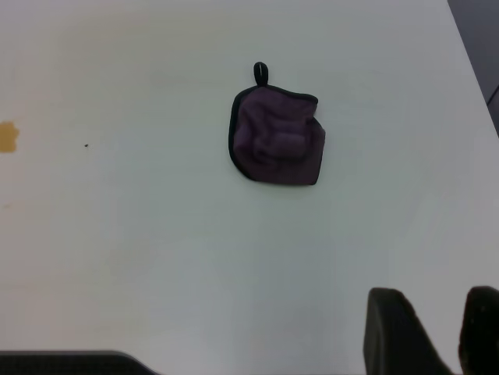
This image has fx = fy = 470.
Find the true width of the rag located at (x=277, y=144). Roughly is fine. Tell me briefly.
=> Somewhere near 0.12 meters.
